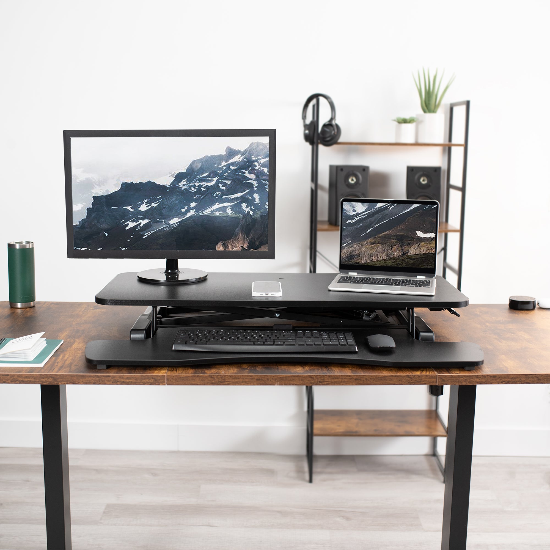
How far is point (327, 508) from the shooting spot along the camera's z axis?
8.05 feet

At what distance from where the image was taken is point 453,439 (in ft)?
5.46

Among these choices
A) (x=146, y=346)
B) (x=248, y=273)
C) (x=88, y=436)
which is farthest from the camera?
(x=88, y=436)

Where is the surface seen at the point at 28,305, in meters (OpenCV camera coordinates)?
(-0.86, 0.11, 2.08)

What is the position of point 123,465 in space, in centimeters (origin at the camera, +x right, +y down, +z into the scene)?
(-71, 90, 278)

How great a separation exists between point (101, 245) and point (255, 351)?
0.65 m

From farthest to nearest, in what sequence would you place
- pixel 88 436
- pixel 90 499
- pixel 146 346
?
pixel 88 436 > pixel 90 499 > pixel 146 346

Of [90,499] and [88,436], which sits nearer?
[90,499]

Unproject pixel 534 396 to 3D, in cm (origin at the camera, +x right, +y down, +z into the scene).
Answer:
(129, 61, 294)

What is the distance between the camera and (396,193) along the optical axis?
2760 millimetres

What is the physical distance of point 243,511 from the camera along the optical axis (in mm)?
2424

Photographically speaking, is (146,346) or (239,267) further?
(239,267)

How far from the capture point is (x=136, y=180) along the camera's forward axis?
1.84 meters

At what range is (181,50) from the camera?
2.63m

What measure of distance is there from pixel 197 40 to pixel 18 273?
1.30 meters

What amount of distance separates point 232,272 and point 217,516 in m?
1.00

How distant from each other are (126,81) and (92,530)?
74.4 inches

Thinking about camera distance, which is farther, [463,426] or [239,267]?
[239,267]

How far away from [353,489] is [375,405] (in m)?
0.47

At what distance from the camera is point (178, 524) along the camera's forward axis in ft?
7.63

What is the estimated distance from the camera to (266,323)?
6.30ft

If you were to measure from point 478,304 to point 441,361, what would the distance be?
0.71 metres

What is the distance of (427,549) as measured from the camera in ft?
7.20
